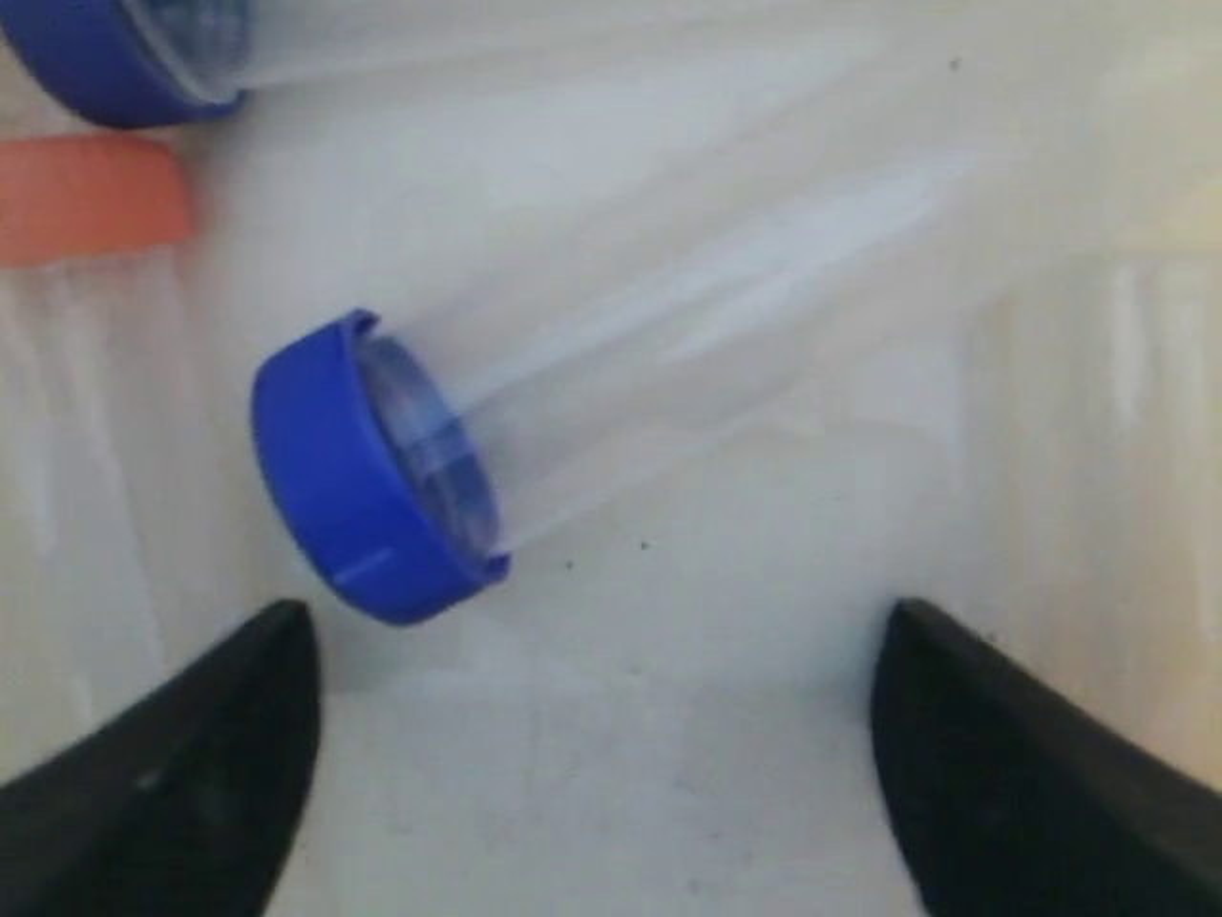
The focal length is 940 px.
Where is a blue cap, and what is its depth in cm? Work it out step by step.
Position in the image: (375, 530)
Edges: (301, 338), (444, 609)
Apparent size = sqrt((444 - 301)**2 + (609 - 338)**2) = 306 px
True size ~ 3.2 cm
Distance from the camera = focal length * true size / apparent size = 940 * 3.2 / 306 = 9.8 cm
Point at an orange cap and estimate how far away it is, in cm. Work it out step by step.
Position in the image: (90, 195)
Edges: (85, 137), (98, 255)
Apparent size = sqrt((98 - 85)**2 + (255 - 137)**2) = 119 px
True size ~ 1.2 cm
Distance from the camera = focal length * true size / apparent size = 940 * 1.2 / 119 = 9.5 cm
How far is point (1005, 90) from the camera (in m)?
0.11
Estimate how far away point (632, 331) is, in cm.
11.7
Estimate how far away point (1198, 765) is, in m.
0.12
